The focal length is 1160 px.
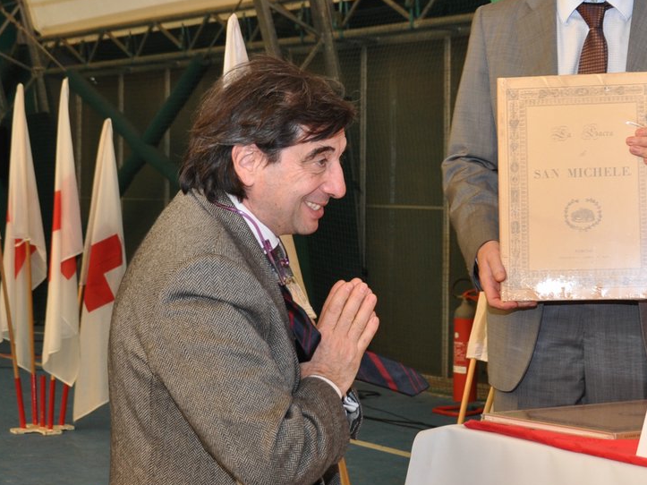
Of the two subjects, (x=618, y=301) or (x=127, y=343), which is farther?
(x=618, y=301)

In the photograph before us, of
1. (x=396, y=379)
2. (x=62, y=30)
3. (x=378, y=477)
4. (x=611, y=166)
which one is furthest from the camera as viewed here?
(x=62, y=30)

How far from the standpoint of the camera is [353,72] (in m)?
8.64

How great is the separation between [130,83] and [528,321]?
9855 millimetres

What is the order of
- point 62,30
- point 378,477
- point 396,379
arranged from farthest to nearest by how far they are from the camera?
1. point 62,30
2. point 396,379
3. point 378,477

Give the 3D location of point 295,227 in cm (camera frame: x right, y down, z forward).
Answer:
(-4, -2, 177)

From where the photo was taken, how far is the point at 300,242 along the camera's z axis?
29.1 ft

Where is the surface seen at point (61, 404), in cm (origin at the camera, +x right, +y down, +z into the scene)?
(-150, 92, 676)

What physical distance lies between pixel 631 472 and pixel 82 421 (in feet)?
19.2

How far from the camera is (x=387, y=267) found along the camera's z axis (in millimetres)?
8439

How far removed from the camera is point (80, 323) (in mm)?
6788

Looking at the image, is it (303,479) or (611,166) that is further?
(611,166)

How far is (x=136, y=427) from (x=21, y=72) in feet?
39.6

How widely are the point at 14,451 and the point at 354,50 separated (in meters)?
4.00

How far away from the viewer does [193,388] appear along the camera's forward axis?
1501mm

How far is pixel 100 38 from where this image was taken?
11.5m

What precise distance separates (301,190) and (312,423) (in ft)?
1.22

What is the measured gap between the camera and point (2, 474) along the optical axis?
5542 mm

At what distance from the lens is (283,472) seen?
1.48 metres

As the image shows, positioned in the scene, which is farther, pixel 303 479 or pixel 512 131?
pixel 512 131

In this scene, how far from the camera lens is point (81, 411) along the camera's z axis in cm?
640

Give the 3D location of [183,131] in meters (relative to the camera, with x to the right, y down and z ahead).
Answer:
(-1.25, -1.01, 10.49)

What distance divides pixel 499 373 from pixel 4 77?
11860 mm
